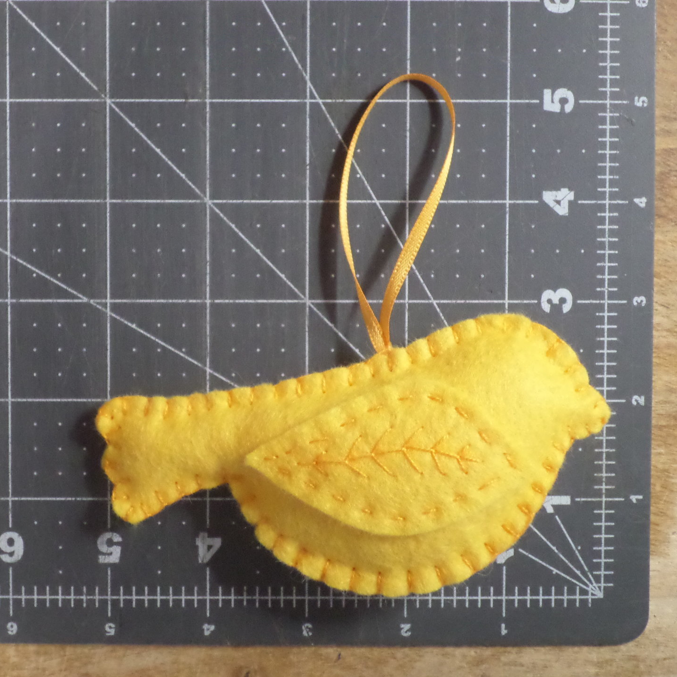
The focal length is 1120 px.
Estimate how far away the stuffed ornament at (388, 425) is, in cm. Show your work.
Opposite edges: (455, 119), (112, 507)
Actual size ≈ 12.6 cm
Size in pixels = √((455 − 112)² + (507 − 119)²) = 518 px
Depth = focal length × actual size / size in pixels = 1120 × 12.6 / 518 = 27.2 cm
